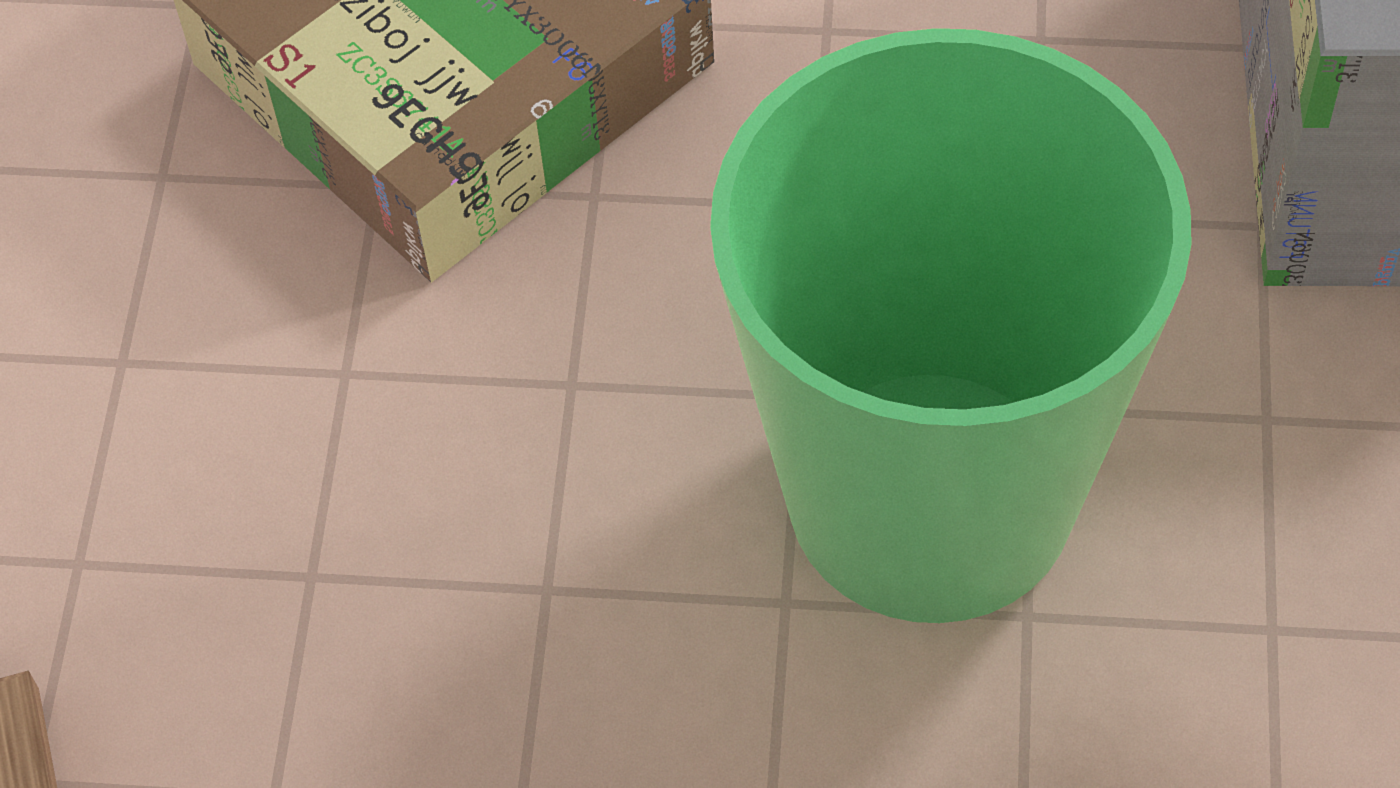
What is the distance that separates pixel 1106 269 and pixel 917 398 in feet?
0.21

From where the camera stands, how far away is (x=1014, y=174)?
506 mm

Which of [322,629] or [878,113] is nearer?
[878,113]

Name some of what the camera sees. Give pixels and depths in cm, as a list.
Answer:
- cup (945, 294): 53.7 cm

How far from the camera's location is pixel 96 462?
21.98 inches

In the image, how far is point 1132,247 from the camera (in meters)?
0.49

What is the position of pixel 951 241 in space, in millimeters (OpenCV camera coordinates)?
(47, -28, 525)

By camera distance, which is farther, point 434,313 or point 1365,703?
point 434,313

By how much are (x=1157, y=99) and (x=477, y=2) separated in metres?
0.14

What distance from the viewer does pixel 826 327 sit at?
53.2 centimetres

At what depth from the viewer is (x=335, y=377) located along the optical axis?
566mm

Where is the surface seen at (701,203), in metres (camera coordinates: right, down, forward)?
(0.000, -0.040, 0.585)

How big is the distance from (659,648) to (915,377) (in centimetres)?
7.6

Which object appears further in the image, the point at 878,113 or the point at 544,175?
the point at 544,175

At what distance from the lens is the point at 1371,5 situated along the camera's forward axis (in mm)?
508

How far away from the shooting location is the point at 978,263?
20.79 inches

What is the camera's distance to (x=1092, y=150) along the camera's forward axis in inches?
19.23

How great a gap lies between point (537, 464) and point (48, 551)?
0.10 m
